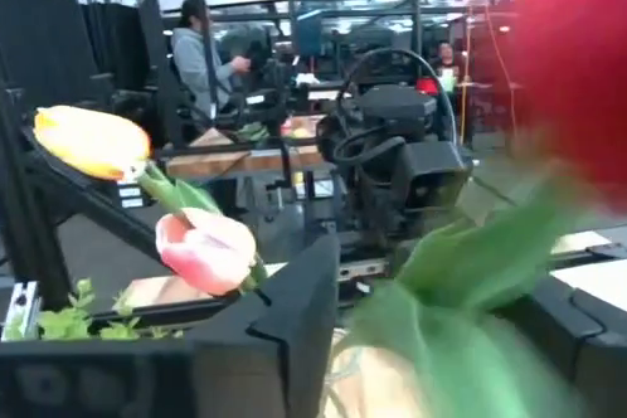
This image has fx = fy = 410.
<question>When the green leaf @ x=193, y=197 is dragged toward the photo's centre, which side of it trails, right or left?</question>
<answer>Left</answer>
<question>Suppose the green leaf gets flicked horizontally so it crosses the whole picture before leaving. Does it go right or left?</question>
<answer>Right</answer>
